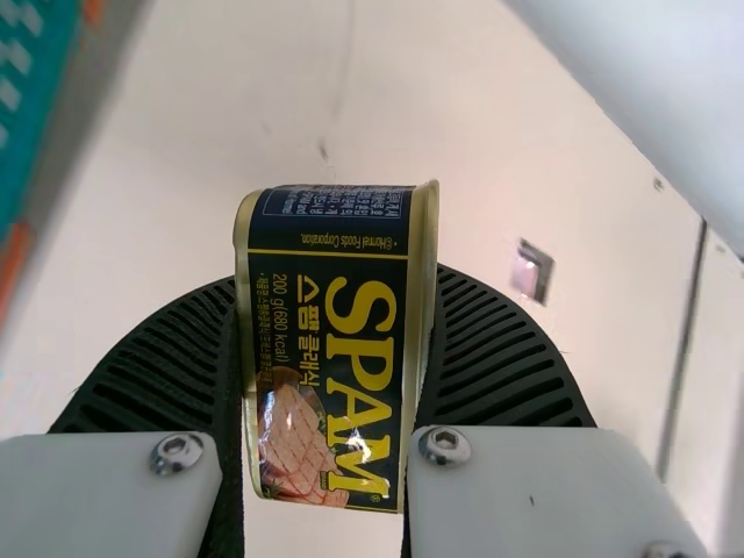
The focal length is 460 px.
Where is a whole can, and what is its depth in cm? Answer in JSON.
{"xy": [337, 260], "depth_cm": 10.3}
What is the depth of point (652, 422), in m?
0.634
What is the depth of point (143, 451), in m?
0.066
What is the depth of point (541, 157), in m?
0.472
